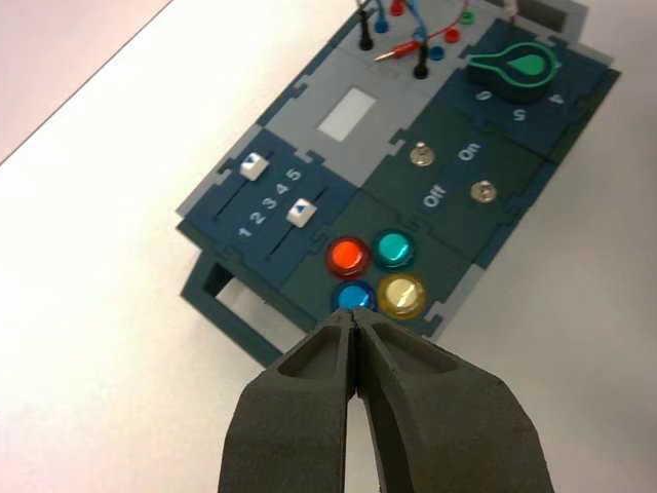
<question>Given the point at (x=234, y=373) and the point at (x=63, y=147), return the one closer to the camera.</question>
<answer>The nearer one is the point at (x=234, y=373).</answer>
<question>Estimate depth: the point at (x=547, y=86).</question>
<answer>33.5 centimetres, roughly.</answer>
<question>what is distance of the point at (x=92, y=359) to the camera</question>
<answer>40.5 centimetres or so.</answer>
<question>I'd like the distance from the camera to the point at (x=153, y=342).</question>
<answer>40.5 centimetres, roughly.</answer>
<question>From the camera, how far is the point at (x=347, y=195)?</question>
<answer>About 33.8 centimetres.</answer>
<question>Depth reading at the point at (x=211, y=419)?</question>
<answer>Looks like 37.6 centimetres.</answer>
